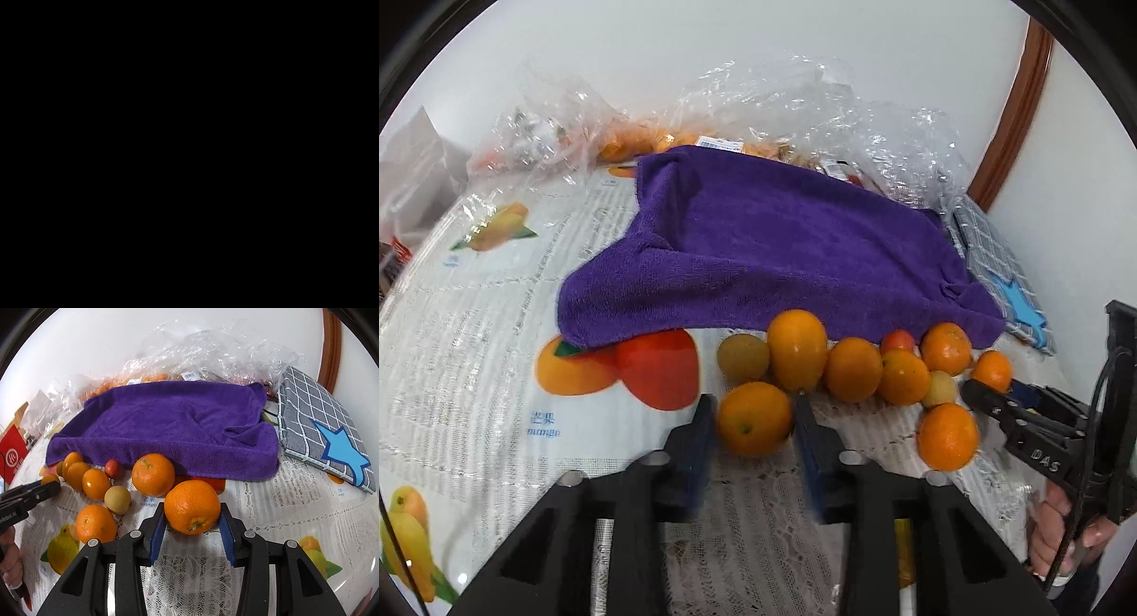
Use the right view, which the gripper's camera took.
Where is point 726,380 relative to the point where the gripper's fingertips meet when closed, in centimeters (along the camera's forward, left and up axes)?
(1.0, 1.3, 0.9)

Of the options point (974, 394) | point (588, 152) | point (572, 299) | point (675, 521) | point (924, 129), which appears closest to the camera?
point (675, 521)

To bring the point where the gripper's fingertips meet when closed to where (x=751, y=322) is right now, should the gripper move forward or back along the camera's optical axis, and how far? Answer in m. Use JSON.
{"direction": "forward", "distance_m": 0.033}

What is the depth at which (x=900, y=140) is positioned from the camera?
12.77 inches

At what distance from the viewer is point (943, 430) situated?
0.129 m

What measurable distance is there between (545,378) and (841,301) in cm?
16.1

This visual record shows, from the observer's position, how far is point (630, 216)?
0.212 metres

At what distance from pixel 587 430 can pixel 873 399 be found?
0.152m

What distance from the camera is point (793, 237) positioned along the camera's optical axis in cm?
24.0

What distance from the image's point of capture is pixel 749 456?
10.7 cm

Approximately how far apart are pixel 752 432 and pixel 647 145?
365 mm

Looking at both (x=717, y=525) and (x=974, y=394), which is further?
(x=974, y=394)

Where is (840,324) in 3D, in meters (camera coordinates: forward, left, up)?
(0.169, -0.052, 0.002)

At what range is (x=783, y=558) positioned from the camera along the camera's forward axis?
0.092 metres

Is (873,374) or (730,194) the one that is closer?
(873,374)

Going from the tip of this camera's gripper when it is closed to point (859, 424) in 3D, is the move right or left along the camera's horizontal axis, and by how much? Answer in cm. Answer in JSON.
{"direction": "right", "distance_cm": 5.8}

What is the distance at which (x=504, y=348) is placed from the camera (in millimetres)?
112

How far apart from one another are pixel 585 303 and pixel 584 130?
22.2cm

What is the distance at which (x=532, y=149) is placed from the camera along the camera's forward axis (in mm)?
196

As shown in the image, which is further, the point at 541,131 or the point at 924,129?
the point at 924,129

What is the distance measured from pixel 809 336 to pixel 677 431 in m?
0.078

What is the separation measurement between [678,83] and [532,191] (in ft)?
0.806

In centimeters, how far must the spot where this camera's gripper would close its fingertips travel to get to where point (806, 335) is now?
4.2

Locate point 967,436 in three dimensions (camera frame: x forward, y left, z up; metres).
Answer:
(0.122, -0.119, -0.060)

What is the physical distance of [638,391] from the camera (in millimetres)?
124

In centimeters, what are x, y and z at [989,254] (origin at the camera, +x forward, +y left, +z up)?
(35.7, -39.1, 12.1)

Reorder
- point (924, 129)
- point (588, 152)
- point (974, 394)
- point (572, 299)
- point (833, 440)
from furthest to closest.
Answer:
point (924, 129), point (588, 152), point (974, 394), point (572, 299), point (833, 440)
